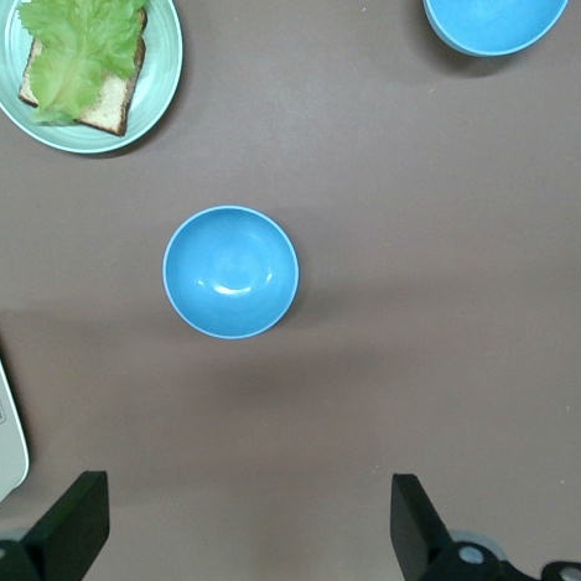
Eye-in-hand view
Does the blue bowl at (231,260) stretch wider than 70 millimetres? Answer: yes
